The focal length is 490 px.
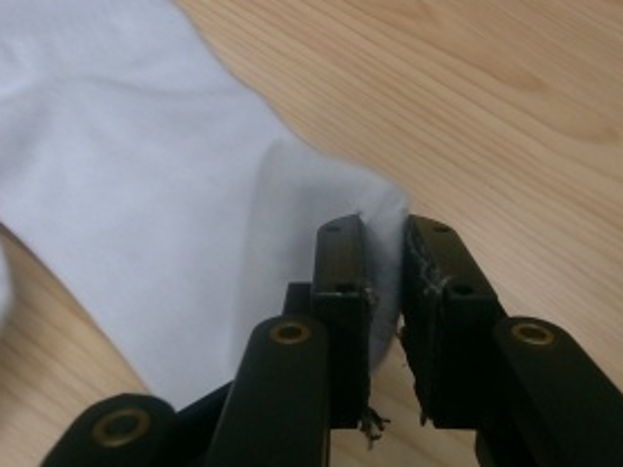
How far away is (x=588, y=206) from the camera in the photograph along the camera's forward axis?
167mm

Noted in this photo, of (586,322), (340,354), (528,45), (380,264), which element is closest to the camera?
(340,354)

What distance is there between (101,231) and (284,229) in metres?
0.055

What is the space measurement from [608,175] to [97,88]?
178 mm

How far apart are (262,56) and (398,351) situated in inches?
4.22

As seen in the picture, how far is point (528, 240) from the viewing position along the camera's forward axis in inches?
6.33

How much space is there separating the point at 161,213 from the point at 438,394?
0.335 feet

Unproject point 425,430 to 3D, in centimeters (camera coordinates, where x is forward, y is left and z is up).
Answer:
(14.1, -3.4, -5.8)

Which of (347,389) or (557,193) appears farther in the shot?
(557,193)

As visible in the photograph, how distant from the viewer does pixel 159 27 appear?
0.540 feet

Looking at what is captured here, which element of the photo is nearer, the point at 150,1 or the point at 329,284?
the point at 329,284

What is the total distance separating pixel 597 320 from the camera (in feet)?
0.514

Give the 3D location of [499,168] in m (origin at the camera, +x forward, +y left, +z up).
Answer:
(0.166, -0.065, 0.023)

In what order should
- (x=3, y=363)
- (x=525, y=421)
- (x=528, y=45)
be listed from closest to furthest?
1. (x=525, y=421)
2. (x=3, y=363)
3. (x=528, y=45)

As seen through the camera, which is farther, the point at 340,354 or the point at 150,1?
the point at 150,1

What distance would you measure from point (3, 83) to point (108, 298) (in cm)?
7.6

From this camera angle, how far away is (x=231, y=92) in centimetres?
16.2

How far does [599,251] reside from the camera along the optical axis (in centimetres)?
16.3

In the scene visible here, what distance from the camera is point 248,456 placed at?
0.050 m

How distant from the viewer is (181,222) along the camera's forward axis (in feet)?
0.489

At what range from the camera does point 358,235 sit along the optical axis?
97mm

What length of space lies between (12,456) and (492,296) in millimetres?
129

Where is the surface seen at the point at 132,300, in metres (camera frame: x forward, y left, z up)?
(0.142, 0.051, -0.019)
